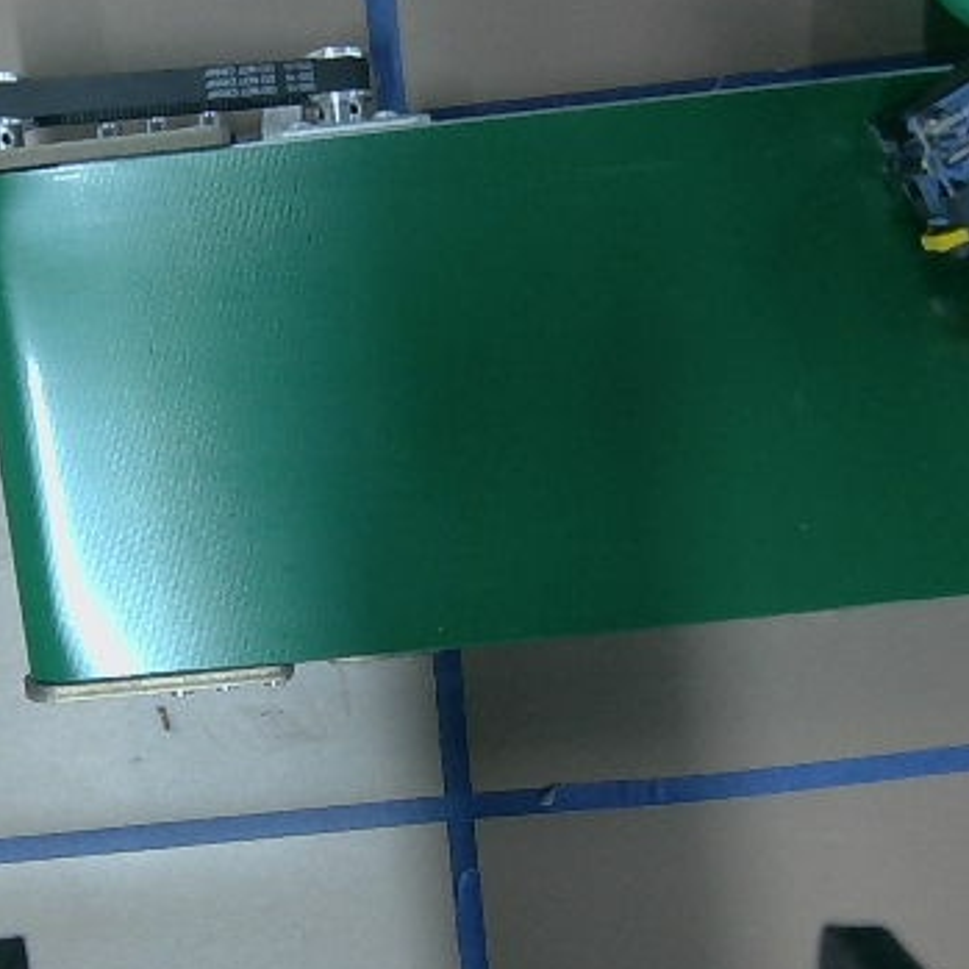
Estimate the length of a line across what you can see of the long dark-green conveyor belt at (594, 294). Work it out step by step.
Actual size ~ 14.7 cm
Endpoints: (575, 110), (630, 629)
Apparent size = sqrt((630 - 575)**2 + (629 - 110)**2) = 522 px
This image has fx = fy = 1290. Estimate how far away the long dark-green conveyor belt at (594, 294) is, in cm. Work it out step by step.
Depth = focal length * actual size / apparent size = 1290 * 14.7 / 522 = 36.3 cm
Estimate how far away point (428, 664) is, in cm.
45.5
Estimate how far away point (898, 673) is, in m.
0.452
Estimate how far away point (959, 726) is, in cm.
45.5
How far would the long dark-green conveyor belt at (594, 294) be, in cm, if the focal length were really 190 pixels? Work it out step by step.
Depth = focal length * actual size / apparent size = 190 * 14.7 / 522 = 5.4 cm
